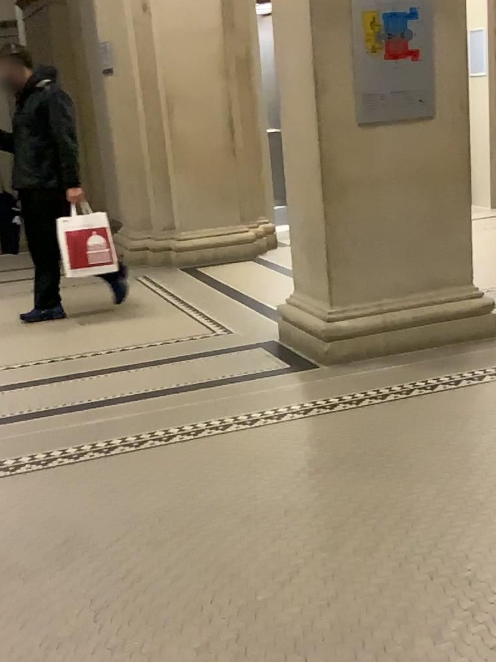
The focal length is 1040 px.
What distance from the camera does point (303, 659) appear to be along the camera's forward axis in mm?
2572

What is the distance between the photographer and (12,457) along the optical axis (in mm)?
4294

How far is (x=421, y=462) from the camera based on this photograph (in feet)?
12.4

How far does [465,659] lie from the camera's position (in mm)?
2493

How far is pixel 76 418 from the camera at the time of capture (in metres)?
4.75

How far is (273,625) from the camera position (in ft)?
9.03

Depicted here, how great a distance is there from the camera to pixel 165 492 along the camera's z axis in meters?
3.77

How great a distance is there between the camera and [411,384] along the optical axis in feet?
15.6
